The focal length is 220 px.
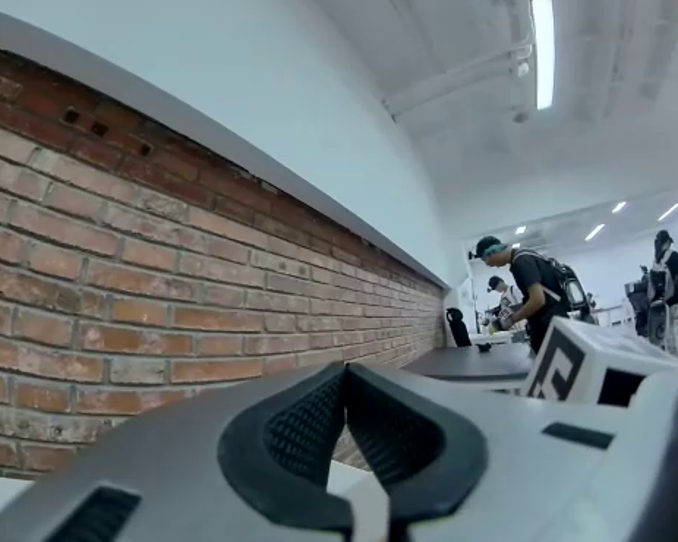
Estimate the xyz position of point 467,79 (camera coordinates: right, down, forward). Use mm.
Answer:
(1064, -1558, 1281)

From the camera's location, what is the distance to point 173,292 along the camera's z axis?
16.24 inches

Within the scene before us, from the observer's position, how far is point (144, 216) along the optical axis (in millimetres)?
373

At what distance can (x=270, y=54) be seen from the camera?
1.791ft

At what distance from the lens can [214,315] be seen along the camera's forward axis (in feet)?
1.583

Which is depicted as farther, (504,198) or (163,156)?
(504,198)

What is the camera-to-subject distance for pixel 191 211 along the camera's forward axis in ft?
1.517

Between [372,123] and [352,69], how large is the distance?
1.491 ft

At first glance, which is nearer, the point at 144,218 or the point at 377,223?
the point at 144,218

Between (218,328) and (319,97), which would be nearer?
(218,328)

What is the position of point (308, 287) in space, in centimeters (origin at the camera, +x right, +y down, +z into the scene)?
(-10.7, 5.9, 76.4)

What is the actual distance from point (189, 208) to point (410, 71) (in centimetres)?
228.2

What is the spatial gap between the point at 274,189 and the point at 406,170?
56.40 inches

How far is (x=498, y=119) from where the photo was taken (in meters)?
1.911

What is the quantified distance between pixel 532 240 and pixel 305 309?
5.102 m

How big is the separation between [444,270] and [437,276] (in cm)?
47.7

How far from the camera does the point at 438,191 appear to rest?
3042mm

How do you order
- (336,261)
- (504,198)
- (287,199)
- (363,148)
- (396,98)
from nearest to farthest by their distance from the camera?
1. (287,199)
2. (336,261)
3. (363,148)
4. (396,98)
5. (504,198)

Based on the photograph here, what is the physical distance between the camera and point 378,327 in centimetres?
114.5

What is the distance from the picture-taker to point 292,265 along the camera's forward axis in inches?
28.17

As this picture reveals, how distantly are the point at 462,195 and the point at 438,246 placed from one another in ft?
3.893

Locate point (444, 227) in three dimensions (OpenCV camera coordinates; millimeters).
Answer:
(1504, -605, 2926)

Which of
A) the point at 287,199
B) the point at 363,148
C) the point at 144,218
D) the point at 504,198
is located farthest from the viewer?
the point at 504,198
